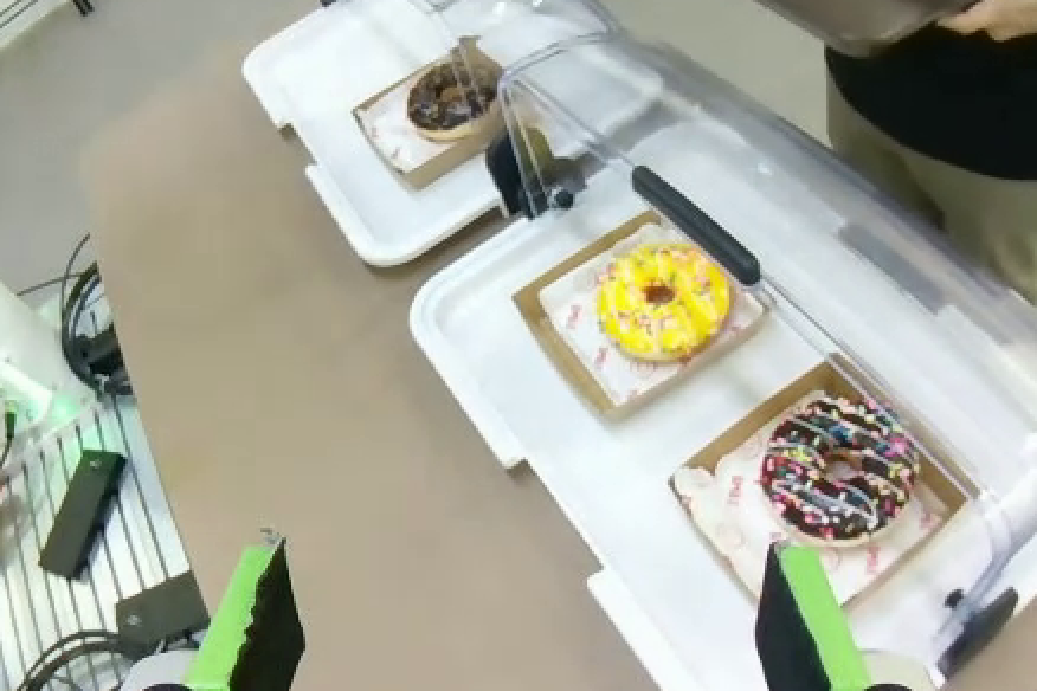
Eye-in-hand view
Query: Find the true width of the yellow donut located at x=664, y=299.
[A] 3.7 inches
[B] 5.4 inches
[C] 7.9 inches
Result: [A]
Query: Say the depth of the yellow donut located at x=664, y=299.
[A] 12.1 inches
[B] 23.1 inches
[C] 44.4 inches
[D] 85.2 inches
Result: [B]
